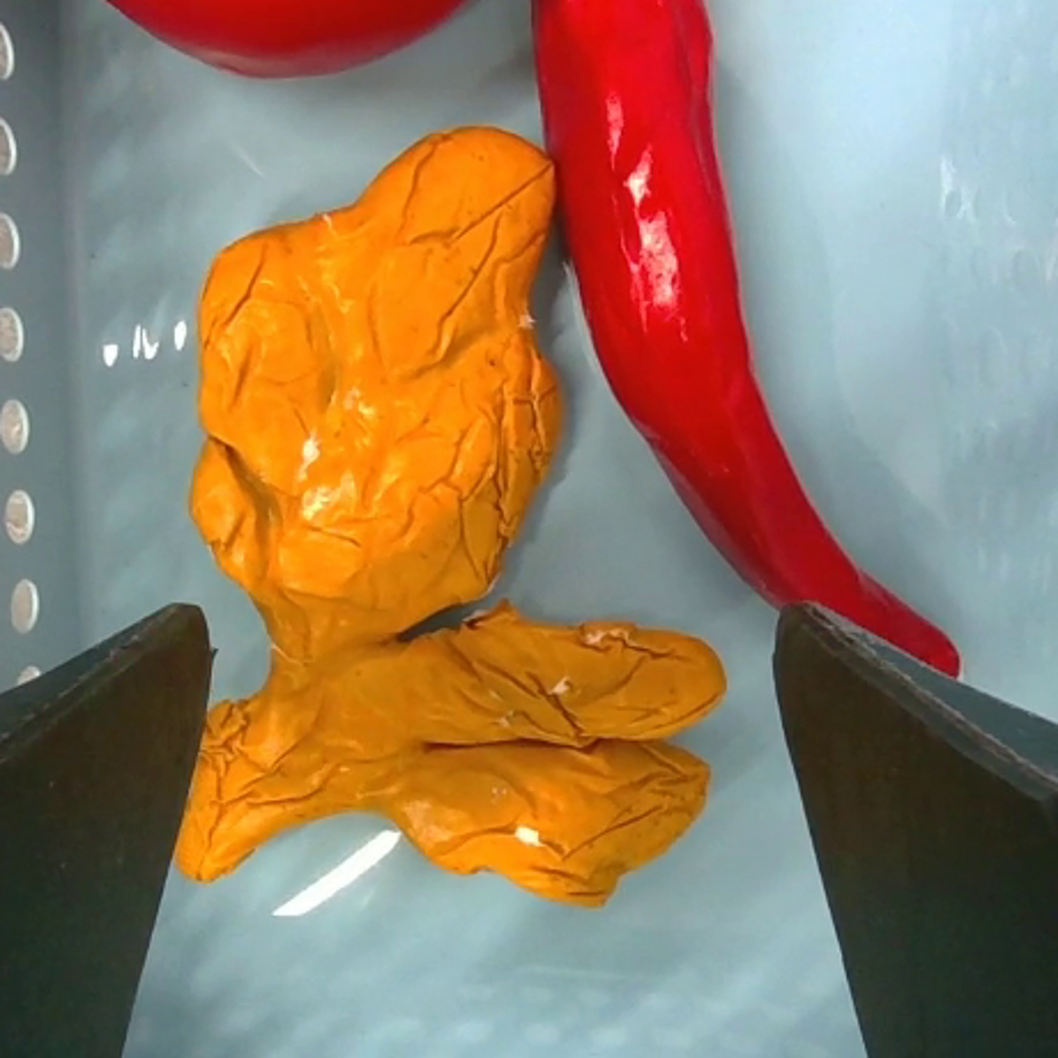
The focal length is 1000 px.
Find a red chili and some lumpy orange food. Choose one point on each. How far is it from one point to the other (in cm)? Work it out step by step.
Red chili: at (617, 235), depth ≈ 15.3 cm
Lumpy orange food: at (481, 730), depth ≈ 16.9 cm
Offset in the image plane ≈ 8.3 cm
Depth offset = 16.9 − 15.3 = 1.6 cm
Straight-line distance = √(offset in the image plane² + depth offset²) = √(8.3² + 1.6²) = 8.5 cm
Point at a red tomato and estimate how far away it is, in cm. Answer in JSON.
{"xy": [272, 12], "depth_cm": 13.1}
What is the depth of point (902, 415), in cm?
18.1
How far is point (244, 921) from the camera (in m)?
0.192
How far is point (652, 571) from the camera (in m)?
0.185
